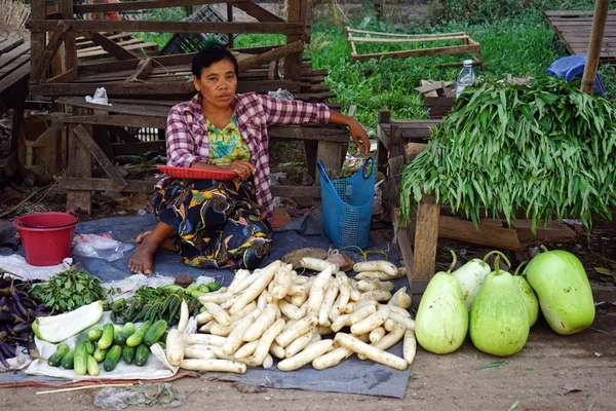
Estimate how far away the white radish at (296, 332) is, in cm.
344.1
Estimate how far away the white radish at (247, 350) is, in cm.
334.8
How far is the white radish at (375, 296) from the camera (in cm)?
392.8
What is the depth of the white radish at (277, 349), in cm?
340.2
